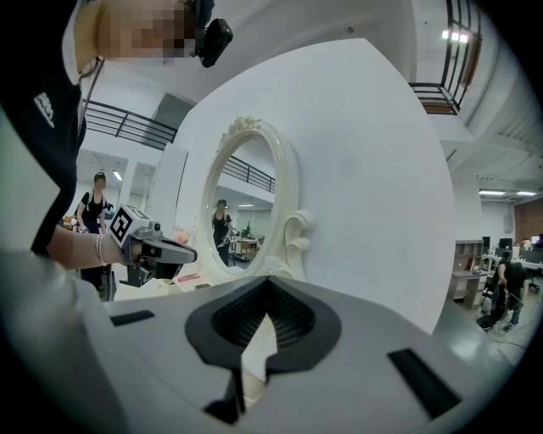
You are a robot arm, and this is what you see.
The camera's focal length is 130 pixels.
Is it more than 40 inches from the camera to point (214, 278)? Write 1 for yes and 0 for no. 0
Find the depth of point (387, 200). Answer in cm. About 21.3 centimeters from the camera.
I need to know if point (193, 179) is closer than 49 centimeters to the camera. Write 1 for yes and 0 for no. 0
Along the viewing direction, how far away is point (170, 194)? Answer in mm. Maybe 1100 millimeters.
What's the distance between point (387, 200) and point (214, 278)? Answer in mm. That's roughly 613 millimeters.
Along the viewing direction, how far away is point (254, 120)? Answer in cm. The depth is 42.6 centimeters.
